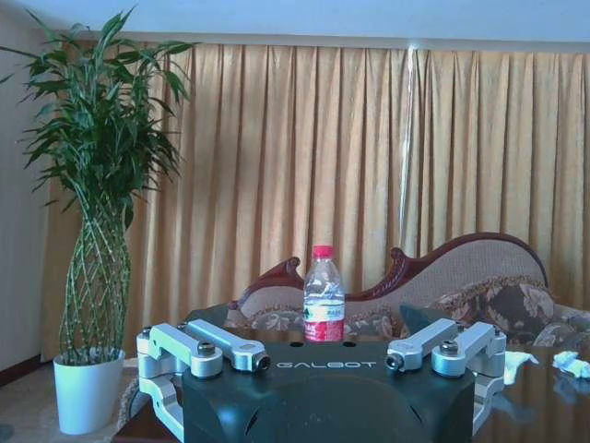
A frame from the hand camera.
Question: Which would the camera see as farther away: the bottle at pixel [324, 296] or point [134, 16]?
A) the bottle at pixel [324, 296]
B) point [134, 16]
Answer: B) point [134, 16]

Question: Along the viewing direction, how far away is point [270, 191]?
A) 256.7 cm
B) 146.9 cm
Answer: A) 256.7 cm

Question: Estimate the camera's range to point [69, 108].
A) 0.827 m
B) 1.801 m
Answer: B) 1.801 m

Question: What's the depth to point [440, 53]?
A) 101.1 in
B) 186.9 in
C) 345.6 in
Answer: A) 101.1 in

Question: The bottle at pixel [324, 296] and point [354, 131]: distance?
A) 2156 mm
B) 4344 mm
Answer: A) 2156 mm

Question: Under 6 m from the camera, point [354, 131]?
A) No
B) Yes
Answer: B) Yes

